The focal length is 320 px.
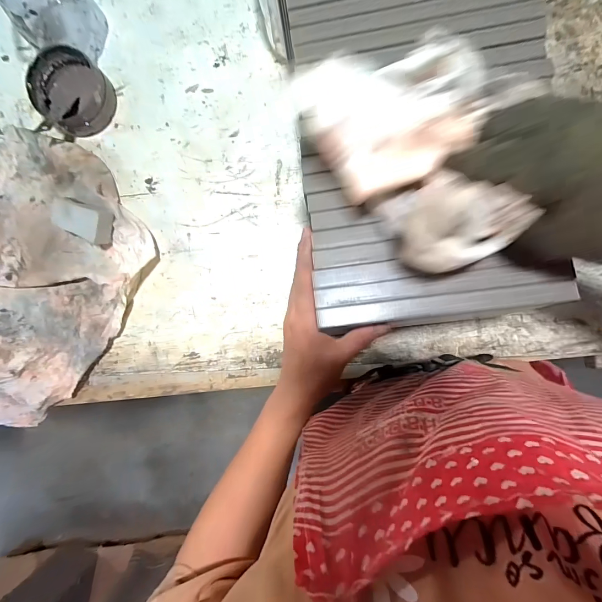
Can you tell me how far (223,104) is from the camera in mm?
420

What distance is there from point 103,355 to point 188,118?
0.33 meters

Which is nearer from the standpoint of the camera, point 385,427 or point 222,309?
point 385,427

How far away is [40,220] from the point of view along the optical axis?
0.42 m

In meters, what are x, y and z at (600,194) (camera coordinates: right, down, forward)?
(0.157, -0.056, 0.167)

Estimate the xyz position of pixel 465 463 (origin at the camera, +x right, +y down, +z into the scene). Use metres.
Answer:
(0.074, 0.073, 0.144)

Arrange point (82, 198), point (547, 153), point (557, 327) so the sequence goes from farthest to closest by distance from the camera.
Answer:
1. point (82, 198)
2. point (557, 327)
3. point (547, 153)

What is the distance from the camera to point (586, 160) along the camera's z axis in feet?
0.54

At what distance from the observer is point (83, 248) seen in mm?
431

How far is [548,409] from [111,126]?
22.00 inches

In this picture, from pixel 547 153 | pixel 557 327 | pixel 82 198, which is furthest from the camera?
pixel 82 198

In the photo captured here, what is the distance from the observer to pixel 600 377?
100.2cm

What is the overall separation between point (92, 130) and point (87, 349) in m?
0.29

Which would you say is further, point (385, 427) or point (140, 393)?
point (140, 393)

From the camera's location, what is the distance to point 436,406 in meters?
0.20

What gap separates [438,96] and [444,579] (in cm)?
25.6

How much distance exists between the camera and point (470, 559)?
0.434ft

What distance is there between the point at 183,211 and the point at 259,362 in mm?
222

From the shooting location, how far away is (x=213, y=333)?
0.41m

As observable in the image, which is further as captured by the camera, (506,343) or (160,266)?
(160,266)

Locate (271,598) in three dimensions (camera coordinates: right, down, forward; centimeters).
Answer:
(-1.3, 13.4, 14.4)

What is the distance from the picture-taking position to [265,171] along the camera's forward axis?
1.348 ft

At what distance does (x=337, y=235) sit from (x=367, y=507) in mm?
181
